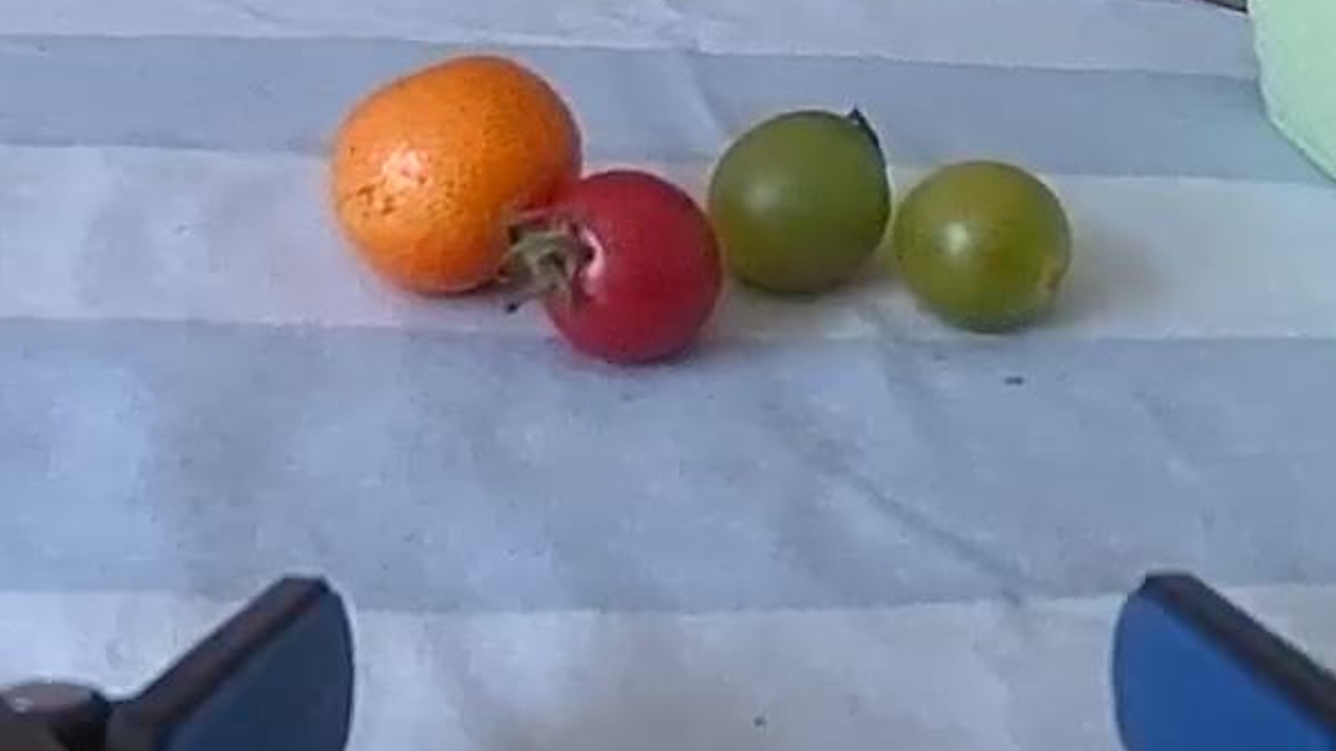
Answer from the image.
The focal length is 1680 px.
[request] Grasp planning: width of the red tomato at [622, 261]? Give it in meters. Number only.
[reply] 0.028
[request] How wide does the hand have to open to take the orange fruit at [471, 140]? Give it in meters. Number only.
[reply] 0.038
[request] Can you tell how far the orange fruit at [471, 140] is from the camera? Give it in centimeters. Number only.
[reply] 24.4
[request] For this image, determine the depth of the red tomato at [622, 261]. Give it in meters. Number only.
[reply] 0.239
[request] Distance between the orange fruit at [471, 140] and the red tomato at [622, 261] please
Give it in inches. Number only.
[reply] 1.2
